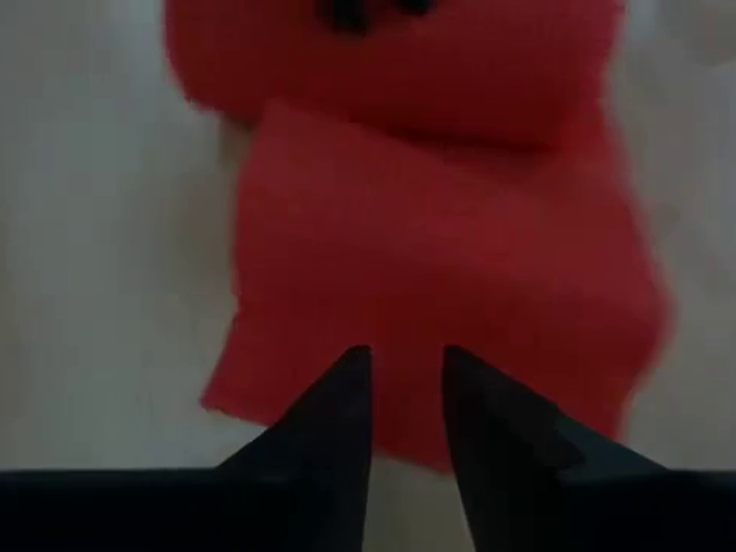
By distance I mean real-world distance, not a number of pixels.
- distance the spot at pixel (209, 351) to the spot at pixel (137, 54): 4.3 inches.
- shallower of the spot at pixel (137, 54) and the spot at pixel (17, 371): The spot at pixel (17, 371).
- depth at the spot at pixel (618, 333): 4.5 inches.
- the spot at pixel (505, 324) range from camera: 4.5 inches.
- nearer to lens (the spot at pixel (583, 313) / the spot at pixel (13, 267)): The spot at pixel (583, 313).
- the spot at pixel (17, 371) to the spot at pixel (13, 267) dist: 1.2 inches.
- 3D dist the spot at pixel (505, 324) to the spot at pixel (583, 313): 0.7 inches.
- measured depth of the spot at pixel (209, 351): 5.1 inches.
